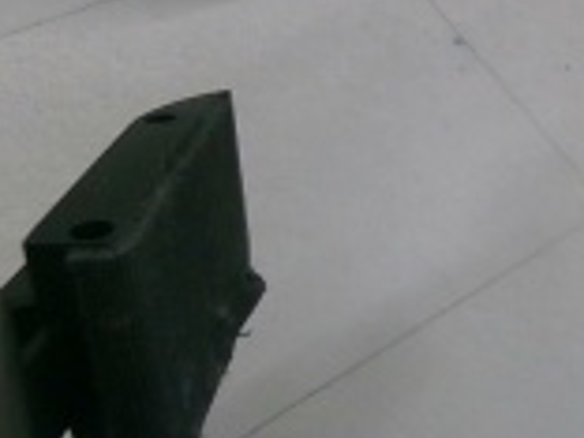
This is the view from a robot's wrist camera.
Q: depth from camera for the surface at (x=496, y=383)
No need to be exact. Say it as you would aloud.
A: fourteen centimetres
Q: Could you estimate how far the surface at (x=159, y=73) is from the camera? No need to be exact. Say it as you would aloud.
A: seventeen centimetres
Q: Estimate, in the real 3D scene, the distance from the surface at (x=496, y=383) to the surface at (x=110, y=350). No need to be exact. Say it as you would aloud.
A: eight centimetres
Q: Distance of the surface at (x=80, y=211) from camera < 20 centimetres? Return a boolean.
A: true
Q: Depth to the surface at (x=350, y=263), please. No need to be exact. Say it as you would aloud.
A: fifteen centimetres
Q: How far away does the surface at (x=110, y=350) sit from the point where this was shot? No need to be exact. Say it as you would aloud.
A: eight centimetres
